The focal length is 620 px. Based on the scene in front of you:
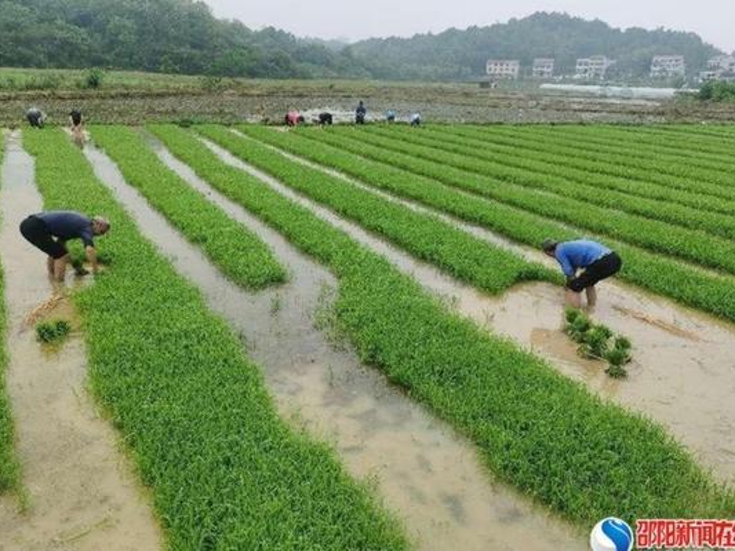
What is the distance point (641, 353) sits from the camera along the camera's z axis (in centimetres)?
890

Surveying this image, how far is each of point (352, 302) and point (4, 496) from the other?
5.47m

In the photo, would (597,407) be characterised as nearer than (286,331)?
Yes

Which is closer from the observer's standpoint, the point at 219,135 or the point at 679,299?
the point at 679,299

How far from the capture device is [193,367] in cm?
763

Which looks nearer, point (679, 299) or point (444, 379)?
point (444, 379)

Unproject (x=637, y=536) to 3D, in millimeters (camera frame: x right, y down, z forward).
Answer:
(2280, 2205, 5265)

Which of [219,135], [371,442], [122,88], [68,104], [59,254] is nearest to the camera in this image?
[371,442]

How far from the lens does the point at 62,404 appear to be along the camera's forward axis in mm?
7067

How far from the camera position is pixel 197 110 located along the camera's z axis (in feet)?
128

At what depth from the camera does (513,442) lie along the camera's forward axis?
634cm

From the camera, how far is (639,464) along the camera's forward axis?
609cm

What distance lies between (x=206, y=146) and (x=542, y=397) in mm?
20186

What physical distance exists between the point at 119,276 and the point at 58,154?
12593mm

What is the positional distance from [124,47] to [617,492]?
281 feet

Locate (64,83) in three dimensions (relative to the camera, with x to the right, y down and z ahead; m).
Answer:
(-23.06, -14.62, 46.99)

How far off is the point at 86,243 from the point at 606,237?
427 inches

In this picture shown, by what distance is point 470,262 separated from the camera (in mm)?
11770

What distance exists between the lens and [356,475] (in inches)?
239

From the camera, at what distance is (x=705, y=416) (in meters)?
7.35

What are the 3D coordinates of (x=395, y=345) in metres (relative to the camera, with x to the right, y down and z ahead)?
(0.37, 0.94, 8.39)

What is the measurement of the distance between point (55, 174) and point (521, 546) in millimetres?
16979

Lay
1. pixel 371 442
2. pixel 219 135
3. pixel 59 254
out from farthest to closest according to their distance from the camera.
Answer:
pixel 219 135 > pixel 59 254 > pixel 371 442
